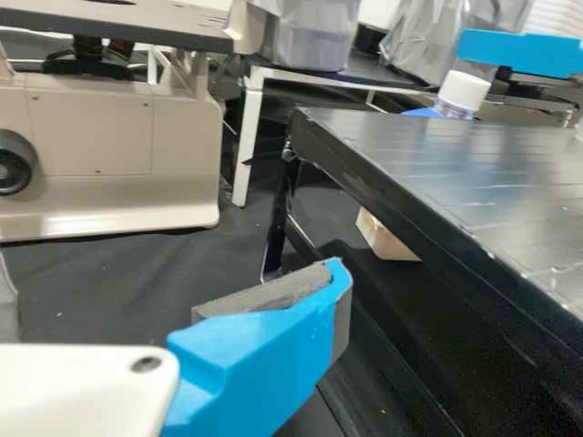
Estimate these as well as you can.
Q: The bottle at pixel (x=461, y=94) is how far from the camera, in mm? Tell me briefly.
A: Depth: 361 millimetres.
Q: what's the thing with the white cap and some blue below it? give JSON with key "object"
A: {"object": "bottle"}
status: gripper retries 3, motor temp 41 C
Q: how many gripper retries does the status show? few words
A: 3 retries
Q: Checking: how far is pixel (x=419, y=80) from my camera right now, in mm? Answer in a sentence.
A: It's roughly 473 millimetres from the lens.
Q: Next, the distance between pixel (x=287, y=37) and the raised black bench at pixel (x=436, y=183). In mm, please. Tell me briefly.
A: Roughly 238 millimetres.
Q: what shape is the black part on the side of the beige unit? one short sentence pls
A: The black part is round.
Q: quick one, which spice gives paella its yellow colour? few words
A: saffron
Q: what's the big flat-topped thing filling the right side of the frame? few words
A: a black table
